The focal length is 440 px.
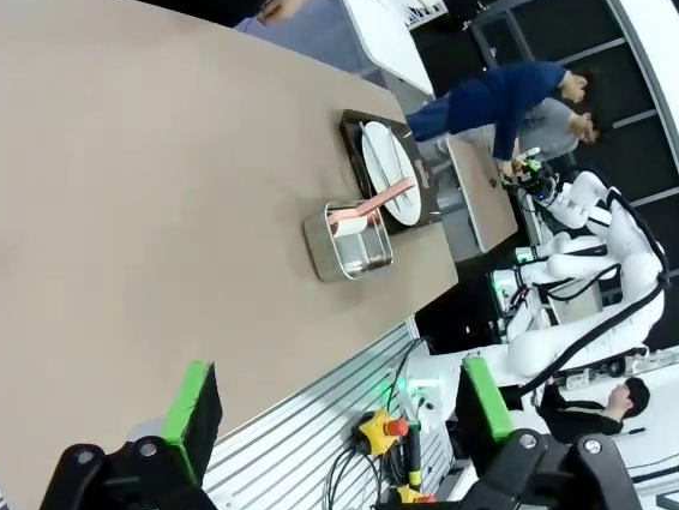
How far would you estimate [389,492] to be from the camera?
914 millimetres

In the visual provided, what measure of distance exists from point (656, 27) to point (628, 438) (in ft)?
12.706

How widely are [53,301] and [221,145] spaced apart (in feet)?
1.073

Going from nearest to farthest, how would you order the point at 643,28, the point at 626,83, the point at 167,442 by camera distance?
the point at 167,442 → the point at 643,28 → the point at 626,83

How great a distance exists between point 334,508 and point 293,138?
706mm

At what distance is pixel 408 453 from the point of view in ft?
3.186

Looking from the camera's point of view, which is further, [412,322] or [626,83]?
[626,83]

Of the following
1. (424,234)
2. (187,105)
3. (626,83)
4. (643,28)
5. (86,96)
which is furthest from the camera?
(626,83)

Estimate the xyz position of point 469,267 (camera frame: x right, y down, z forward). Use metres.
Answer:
(0.640, 0.060, 2.082)

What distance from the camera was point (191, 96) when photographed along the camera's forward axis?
559 millimetres

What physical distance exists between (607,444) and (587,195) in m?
1.284

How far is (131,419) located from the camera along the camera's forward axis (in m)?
0.372

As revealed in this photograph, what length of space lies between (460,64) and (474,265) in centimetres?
363.5

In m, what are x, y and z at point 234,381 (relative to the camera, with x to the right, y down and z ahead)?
(-0.124, 0.150, 0.495)

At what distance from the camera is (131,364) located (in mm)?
392

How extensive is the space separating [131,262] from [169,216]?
81 mm

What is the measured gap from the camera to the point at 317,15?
2919 mm

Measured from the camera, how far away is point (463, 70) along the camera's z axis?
473.8 cm

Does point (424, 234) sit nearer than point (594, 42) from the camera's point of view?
Yes

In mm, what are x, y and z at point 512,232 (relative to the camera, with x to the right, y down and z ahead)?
(1126, -146, 2683)

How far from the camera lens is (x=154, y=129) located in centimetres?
49.1

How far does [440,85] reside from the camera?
4.939m

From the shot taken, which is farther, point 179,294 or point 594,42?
point 594,42
